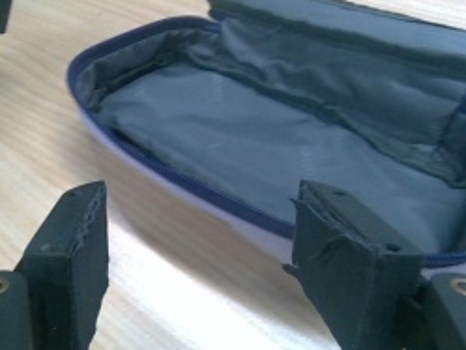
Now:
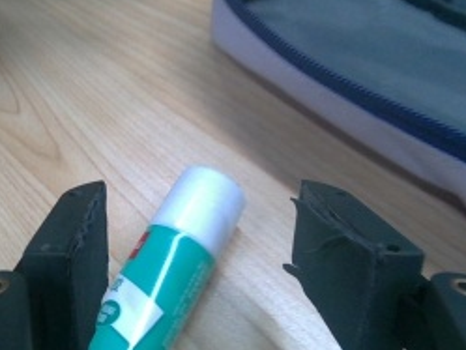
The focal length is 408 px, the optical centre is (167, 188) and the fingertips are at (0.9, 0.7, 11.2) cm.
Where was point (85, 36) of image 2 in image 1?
out of view
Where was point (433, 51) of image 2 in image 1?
[250, 118]
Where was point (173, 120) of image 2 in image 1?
[54, 193]
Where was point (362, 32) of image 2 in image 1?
[203, 106]
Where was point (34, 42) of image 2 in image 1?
out of view
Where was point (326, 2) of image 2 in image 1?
[177, 84]
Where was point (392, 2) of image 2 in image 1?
[224, 81]
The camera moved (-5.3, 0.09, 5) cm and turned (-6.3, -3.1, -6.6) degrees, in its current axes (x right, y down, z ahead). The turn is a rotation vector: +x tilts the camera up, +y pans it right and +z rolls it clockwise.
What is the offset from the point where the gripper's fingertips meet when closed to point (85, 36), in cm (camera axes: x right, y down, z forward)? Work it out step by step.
Same point in image 1: out of view, so can't triangulate
Depth by eye ≈ 22.7 cm
Right of the camera = (x − centre x) × depth ÷ focal length = (85 − 167) × 22.7 ÷ 408 = -4.6 cm
Down from the camera = (y − centre y) × depth ÷ focal length = (36 − 188) × 22.7 ÷ 408 = -8.5 cm
Offset = (right, down, depth) − fingertips = (-4.6, -8.5, 22.7) − (0.9, 0.7, 11.2) = (-5.5, -9.2, 11.5) cm
Between the fingers? no
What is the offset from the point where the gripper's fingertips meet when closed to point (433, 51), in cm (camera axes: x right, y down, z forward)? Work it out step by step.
Same point in image 1: (250, 118)
Lens distortion: small
With the camera's turn undone = (250, 118) rotated by (6.3, 3.1, 6.6) degrees = (286, 81)
Parallax in x = 286 − 433 = -147 px
Pixels from centre = 286 − 167 = 119 px
Depth = (focal length × move right − pixels from centre × move ahead) ÷ parallax = (408 × (-5.3) − 119 × 5) ÷ (-147) = (-2162.4 − 595) ÷ (-147) = -2757.4 ÷ (-147) = 18.8 cm
Right of the camera ≈ 12.4 cm
Down from the camera ≈ -6.4 cm
Offset = (right, down, depth) − fingertips = (12.4, -6.4, 18.8) − (0.9, 0.7, 11.2) = (11.5, -7.1, 7.6) cm
Between the fingers? no
